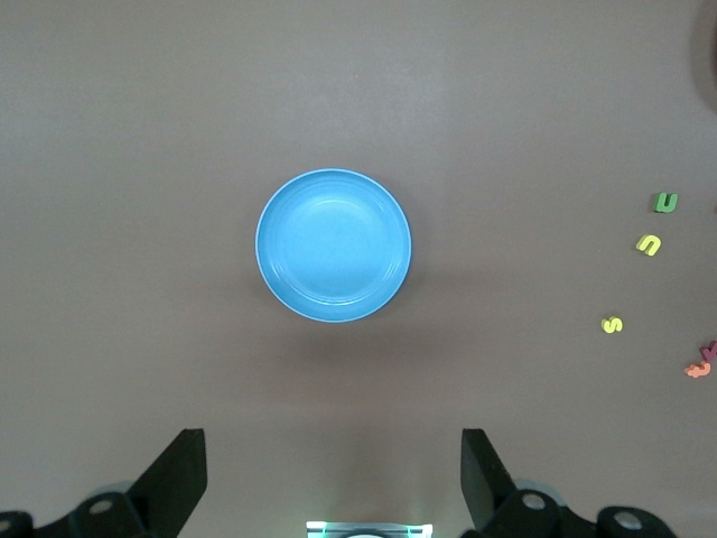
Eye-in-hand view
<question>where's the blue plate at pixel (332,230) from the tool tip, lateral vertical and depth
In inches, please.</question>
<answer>left by 1.1 inches / up by 3.3 inches / forward by 15.9 inches</answer>
